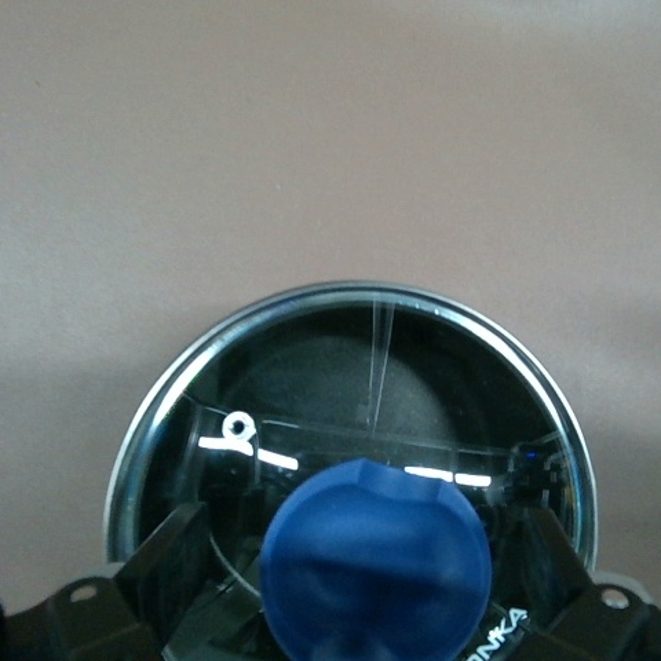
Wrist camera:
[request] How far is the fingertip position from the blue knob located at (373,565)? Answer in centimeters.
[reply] 2.8 centimeters
